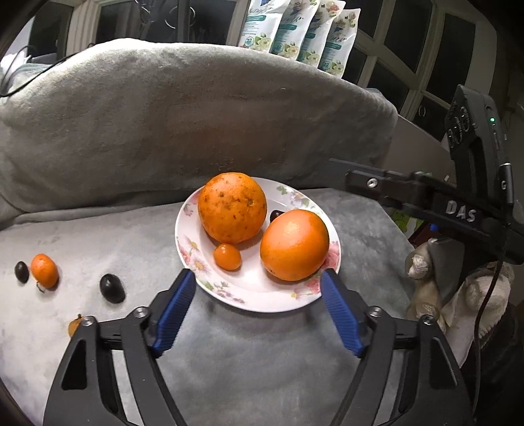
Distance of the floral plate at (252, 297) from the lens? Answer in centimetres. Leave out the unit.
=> 16.1
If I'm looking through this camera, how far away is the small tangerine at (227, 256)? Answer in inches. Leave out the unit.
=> 7.2
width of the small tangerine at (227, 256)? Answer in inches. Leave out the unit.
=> 1.1
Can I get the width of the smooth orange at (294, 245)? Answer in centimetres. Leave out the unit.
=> 6.2
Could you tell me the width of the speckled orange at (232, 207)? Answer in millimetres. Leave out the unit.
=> 69
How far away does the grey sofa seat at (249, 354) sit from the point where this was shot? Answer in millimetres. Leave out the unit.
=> 142
